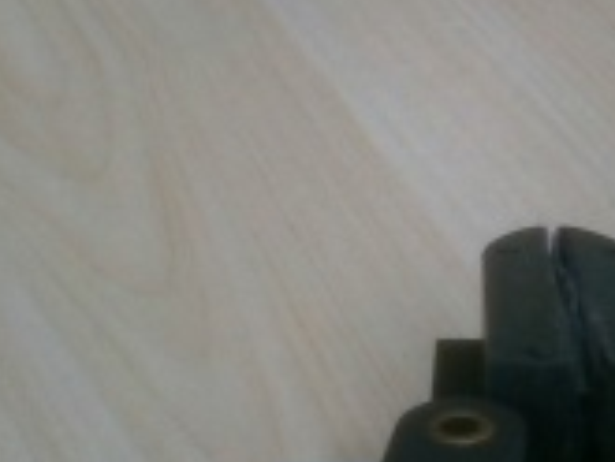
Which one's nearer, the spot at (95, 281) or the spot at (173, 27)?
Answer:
The spot at (95, 281)
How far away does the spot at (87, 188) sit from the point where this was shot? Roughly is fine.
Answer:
Approx. 170 millimeters
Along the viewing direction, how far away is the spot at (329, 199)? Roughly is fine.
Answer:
Approx. 155 millimeters
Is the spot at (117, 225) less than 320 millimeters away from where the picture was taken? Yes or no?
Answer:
Yes
